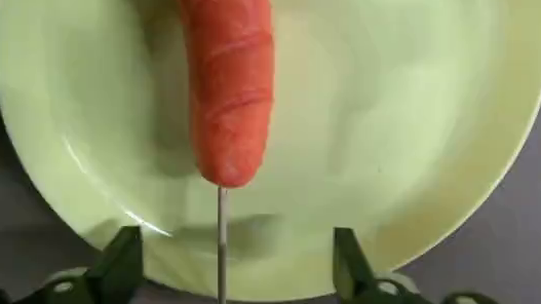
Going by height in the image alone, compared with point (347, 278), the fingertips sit higher.
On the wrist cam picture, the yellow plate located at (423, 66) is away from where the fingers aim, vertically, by 2.7 inches up.
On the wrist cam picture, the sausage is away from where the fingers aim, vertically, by 3.2 inches up.
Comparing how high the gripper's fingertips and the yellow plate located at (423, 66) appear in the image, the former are lower.
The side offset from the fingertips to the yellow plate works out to 2.8 inches right.
